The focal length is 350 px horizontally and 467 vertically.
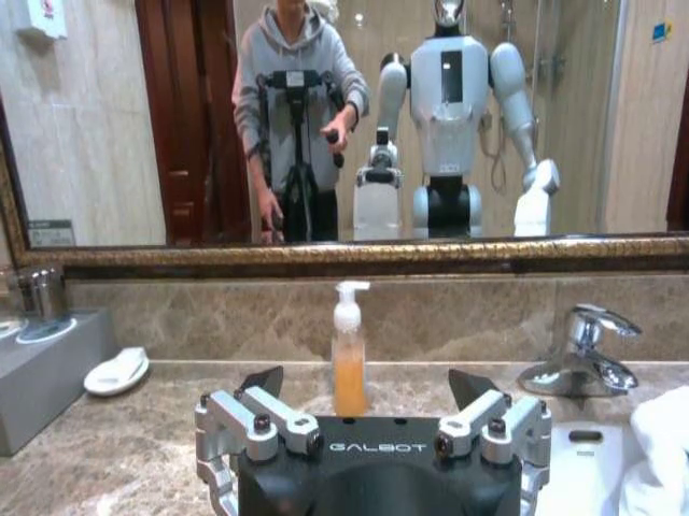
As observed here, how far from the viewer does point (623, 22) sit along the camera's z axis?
5.383 feet

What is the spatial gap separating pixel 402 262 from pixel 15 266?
23.89 inches

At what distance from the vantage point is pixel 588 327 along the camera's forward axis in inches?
16.33

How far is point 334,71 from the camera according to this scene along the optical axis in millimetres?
1224

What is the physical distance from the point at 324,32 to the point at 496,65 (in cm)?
58.0

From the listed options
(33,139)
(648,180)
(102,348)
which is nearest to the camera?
(102,348)

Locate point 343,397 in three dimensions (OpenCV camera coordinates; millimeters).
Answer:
(-10, 127, 427)

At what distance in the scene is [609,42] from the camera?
1740mm

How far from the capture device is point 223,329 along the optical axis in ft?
1.768

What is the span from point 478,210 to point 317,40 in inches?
27.55

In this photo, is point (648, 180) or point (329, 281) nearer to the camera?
point (329, 281)

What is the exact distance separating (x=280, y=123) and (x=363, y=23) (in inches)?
54.42

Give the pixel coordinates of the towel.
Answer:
(662,452)

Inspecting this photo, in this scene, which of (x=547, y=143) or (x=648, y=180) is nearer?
(x=648, y=180)

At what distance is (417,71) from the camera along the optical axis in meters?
1.014

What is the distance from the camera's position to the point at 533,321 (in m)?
0.502

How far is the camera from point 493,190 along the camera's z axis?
2.188 meters

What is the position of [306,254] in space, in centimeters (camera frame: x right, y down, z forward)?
(-6.7, -0.7, 51.0)
